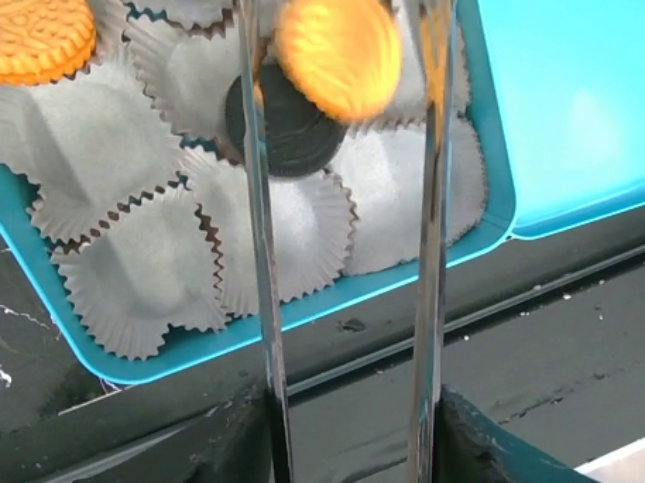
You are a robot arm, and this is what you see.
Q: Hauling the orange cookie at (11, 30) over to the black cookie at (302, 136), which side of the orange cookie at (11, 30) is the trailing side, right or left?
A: Left
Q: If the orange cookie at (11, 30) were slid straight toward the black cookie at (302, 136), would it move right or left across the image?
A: Right
